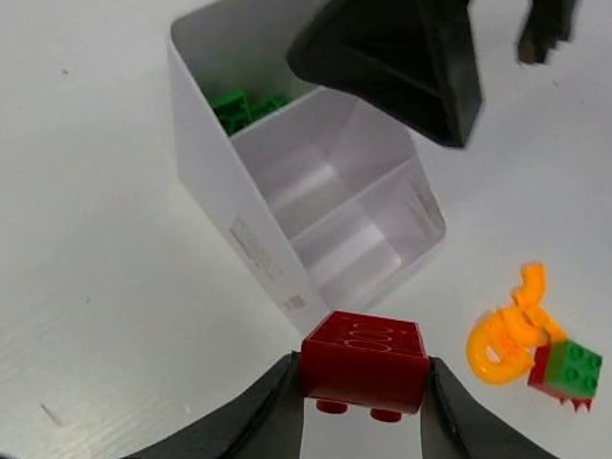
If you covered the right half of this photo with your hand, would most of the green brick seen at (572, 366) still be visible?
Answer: No
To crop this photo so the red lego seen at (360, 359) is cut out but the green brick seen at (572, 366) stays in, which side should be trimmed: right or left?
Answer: Left
